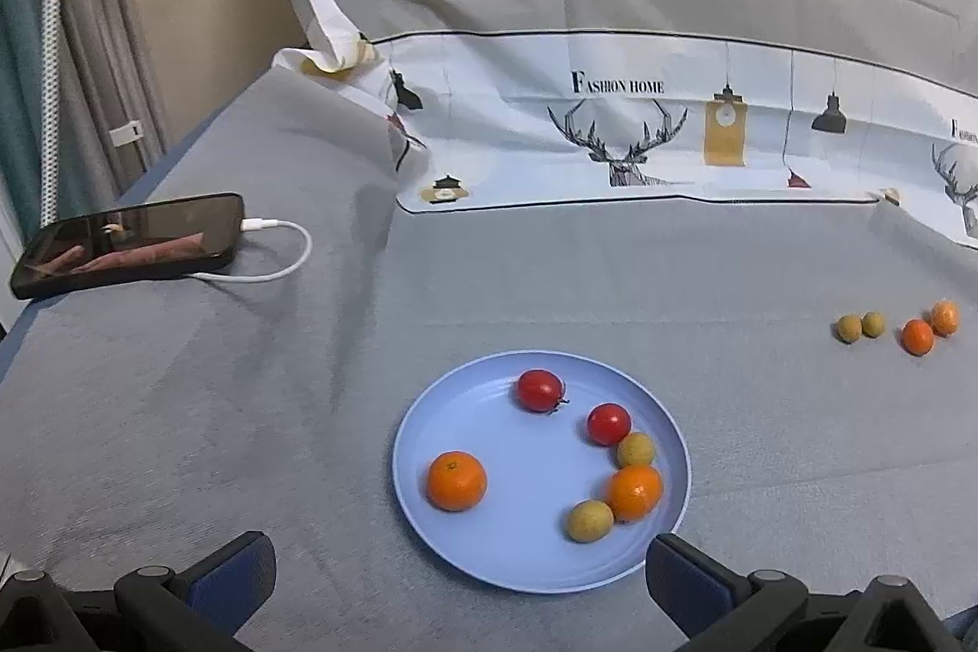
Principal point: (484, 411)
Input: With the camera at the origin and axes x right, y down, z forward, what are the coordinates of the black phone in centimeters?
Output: [-21.3, -9.9, 30.9]
